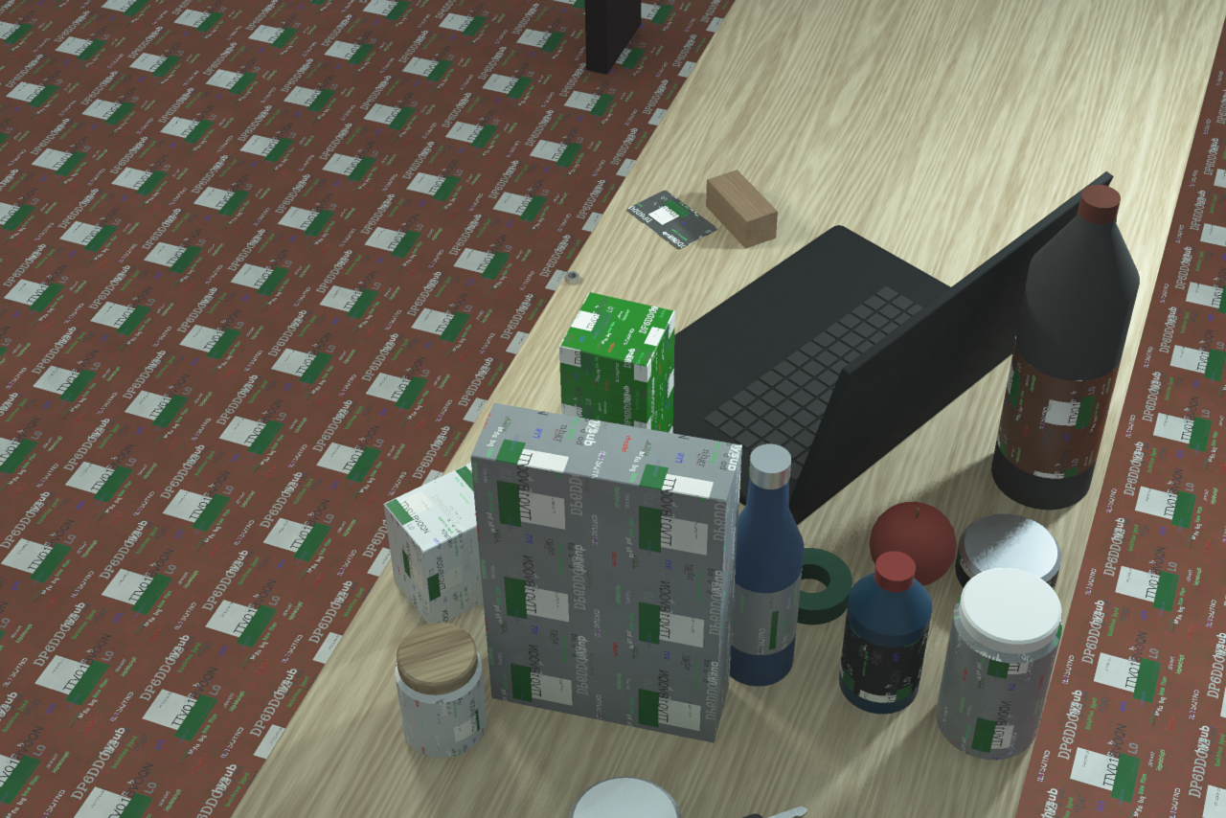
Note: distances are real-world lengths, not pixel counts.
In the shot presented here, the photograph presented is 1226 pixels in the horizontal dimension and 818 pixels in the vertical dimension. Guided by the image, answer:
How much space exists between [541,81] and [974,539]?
1843 millimetres

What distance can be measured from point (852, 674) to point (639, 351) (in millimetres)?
306

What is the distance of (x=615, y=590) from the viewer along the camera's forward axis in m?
1.36

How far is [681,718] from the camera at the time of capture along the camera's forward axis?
144.7cm

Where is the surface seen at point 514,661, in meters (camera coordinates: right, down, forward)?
(-0.076, 0.197, 1.450)

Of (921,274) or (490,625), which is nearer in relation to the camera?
(490,625)

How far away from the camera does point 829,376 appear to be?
1.74m

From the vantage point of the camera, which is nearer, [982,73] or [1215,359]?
[982,73]

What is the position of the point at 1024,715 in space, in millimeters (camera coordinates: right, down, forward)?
(310, 232, 1405)

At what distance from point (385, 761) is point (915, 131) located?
3.194 ft

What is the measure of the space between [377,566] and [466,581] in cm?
91.3

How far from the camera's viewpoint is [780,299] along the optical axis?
5.986 feet

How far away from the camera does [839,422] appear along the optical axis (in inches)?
59.28

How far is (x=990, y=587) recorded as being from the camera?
4.533ft

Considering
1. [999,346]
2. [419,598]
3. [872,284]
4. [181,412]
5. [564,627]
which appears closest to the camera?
[564,627]

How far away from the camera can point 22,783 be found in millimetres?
2186

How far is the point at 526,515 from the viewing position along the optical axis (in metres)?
1.33
